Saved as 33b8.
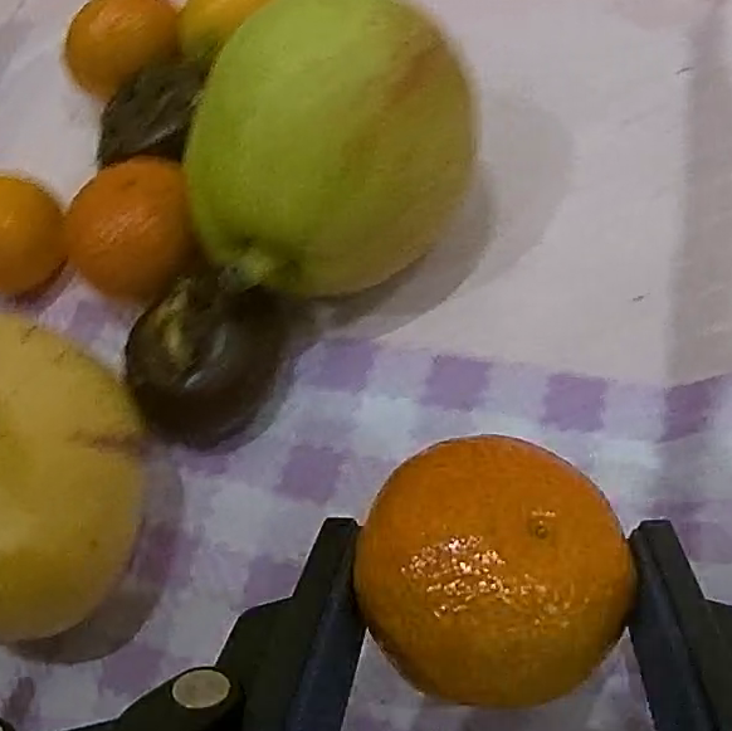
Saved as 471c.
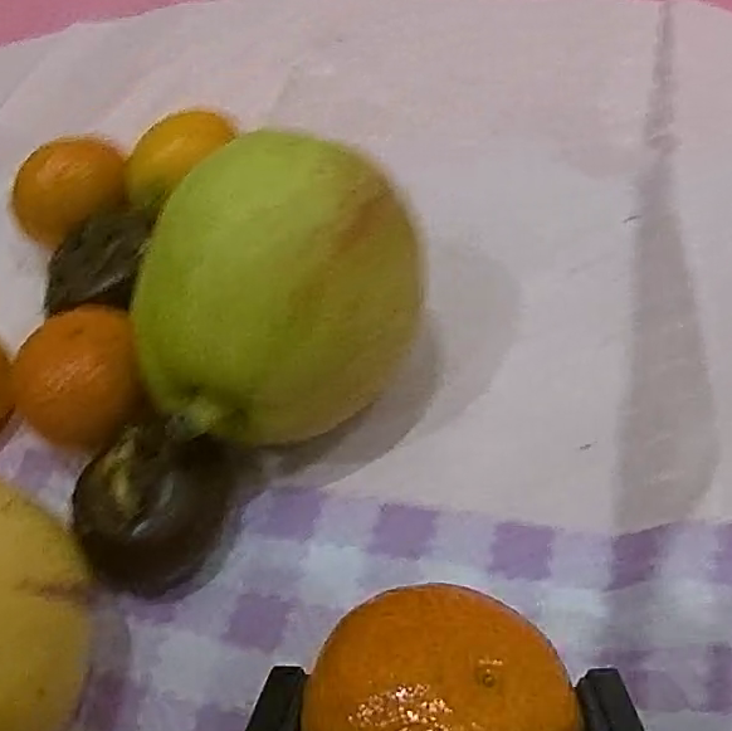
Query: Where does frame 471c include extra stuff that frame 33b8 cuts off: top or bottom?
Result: Top
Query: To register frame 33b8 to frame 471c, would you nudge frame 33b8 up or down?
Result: Down
